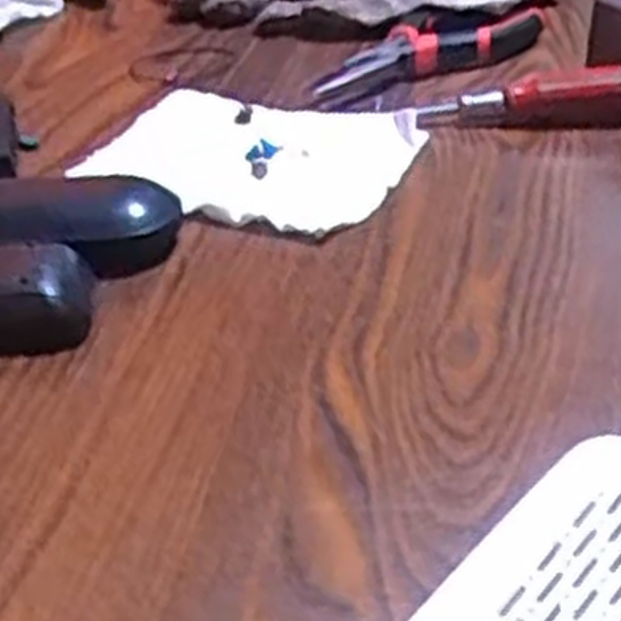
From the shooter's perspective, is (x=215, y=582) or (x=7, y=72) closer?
(x=215, y=582)

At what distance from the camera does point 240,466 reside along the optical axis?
0.365 meters

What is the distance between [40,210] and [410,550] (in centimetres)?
20.2

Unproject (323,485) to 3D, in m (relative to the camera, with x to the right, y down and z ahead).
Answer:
(0.004, 0.053, 0.359)

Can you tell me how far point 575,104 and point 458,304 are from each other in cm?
16.5

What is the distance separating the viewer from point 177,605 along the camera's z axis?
32.4cm

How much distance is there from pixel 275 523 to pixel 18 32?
1.250ft

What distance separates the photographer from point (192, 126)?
55.3 centimetres

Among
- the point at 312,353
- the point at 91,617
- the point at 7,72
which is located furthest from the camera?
the point at 7,72

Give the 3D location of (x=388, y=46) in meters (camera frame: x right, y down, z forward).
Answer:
(0.039, -0.132, 0.583)

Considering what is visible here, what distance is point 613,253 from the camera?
0.461m

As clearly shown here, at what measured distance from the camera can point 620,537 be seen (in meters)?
0.292

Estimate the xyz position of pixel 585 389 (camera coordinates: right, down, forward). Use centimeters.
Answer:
(9.5, 2.8, 39.7)

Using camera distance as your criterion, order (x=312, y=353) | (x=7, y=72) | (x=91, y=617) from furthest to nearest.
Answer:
(x=7, y=72), (x=312, y=353), (x=91, y=617)

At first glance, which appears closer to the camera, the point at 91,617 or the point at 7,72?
the point at 91,617

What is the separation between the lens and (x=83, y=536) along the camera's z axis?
345 millimetres

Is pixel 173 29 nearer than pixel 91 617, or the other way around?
pixel 91 617

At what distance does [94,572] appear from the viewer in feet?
1.097

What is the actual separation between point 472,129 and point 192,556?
11.44 inches

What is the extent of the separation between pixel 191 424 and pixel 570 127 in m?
0.267

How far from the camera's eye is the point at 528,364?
0.407 m

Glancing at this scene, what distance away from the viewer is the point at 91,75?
599 millimetres
